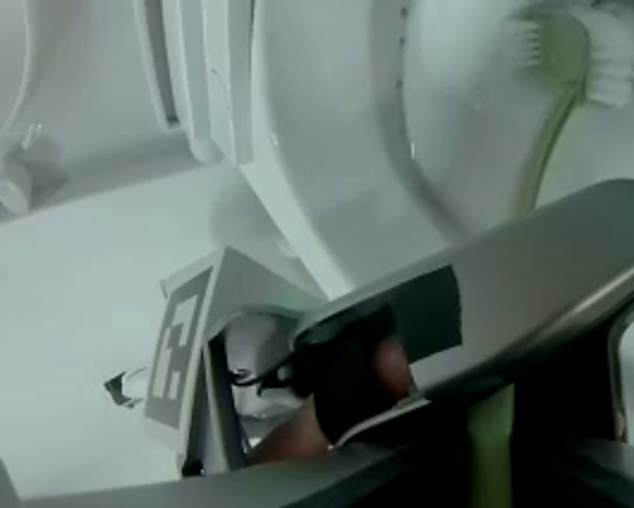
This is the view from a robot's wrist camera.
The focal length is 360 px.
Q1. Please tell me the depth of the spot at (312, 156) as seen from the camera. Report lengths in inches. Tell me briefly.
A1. 10.1 inches from the camera.

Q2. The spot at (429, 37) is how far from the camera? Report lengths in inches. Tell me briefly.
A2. It's roughly 9.8 inches from the lens.

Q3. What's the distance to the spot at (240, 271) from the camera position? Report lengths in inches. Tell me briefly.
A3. It's roughly 5.4 inches from the lens.

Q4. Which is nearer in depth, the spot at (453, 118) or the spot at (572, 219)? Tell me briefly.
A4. Should be the spot at (572, 219).

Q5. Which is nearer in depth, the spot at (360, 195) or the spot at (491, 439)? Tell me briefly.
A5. I'd say the spot at (491, 439).

